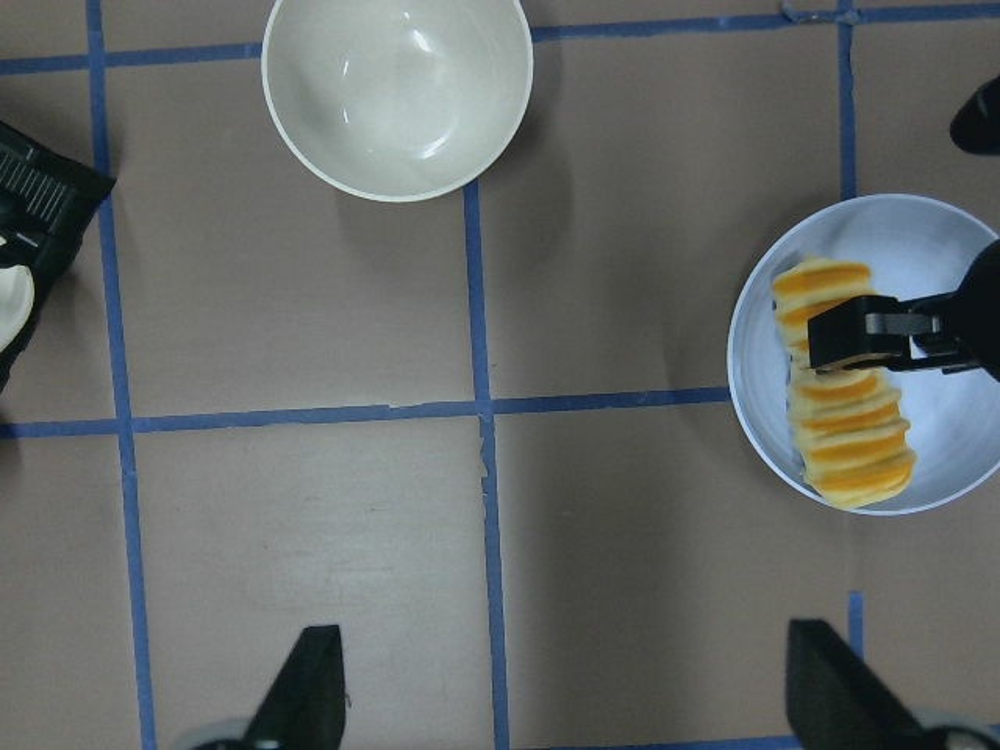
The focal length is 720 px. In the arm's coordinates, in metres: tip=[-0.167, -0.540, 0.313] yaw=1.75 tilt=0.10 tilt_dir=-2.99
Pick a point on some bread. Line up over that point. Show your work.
Bread: pixel (849, 425)
Spot straight below the gripper: (526, 458)
Offset right in the picture ≈ 0.189 m
Offset up in the picture ≈ 0.022 m
Picture right, in the arm's axes = (cos(yaw), sin(yaw)) = (cos(1.75), sin(1.75)) = (-0.178, 0.984)
Picture up, in the arm's axes = (-sin(yaw), cos(yaw)) = (-0.984, -0.178)
Move = offset right × picture right + offset up × picture up = 0.189 × (-0.178, 0.984) + 0.022 × (-0.984, -0.178) = (-0.055, 0.182) m
Goal = tip + move = (-0.167, -0.540) + (-0.055, 0.182) = (-0.222, -0.358) m
Length of the move = √((-0.055)² + 0.182²) = 0.190 m
Already lined up (within 0.02 m)? 0.190 ≥ 0.02, so no
